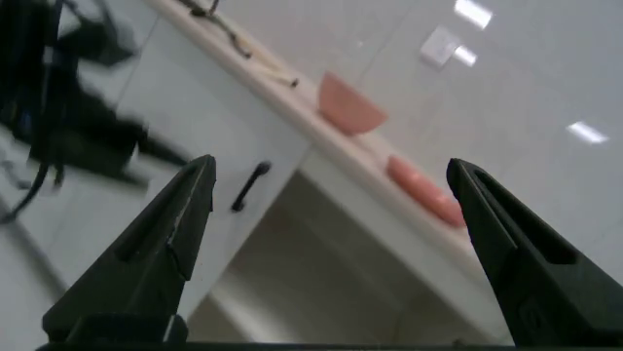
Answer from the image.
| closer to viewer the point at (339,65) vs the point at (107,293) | point at (107,293) |
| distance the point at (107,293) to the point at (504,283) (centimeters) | 10 |
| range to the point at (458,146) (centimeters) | 96 |
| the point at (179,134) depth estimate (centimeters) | 59 |
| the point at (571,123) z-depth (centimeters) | 85 |
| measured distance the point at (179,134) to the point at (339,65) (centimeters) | 66 |
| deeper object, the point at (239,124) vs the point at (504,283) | point at (239,124) |
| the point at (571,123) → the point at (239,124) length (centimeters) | 88 |
